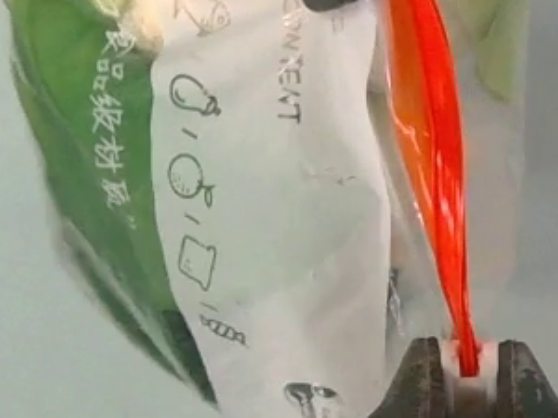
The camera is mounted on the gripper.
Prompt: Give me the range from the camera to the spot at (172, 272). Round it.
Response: 7 in

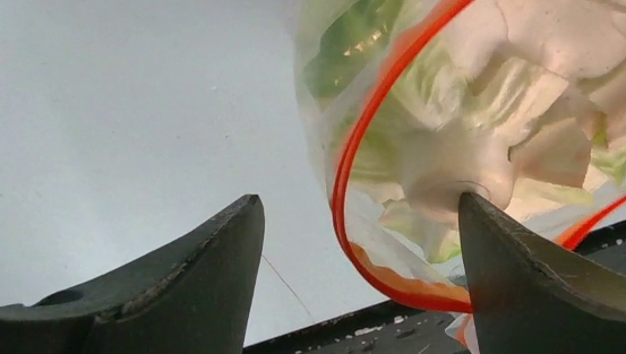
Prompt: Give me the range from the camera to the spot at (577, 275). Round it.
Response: 3 in

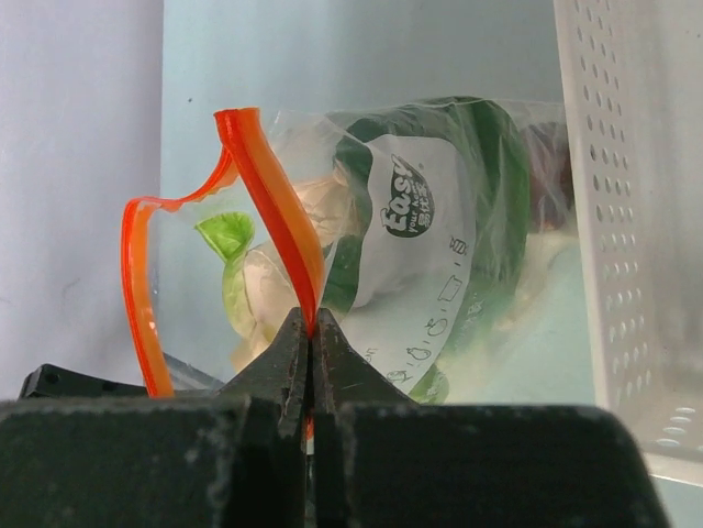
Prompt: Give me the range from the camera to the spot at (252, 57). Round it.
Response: 21 in

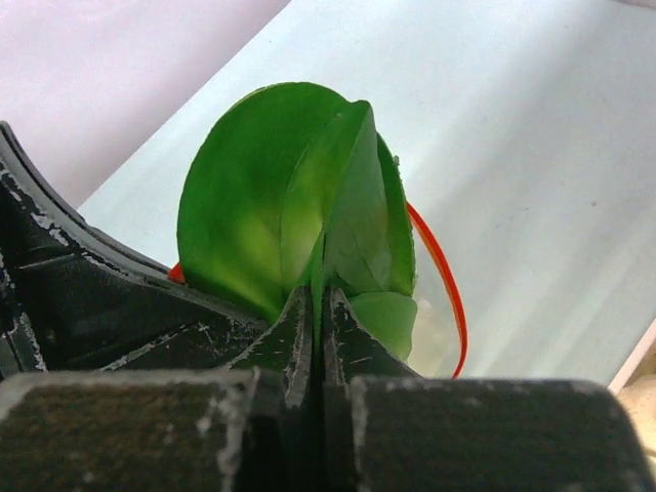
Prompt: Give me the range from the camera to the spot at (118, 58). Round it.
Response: 23 in

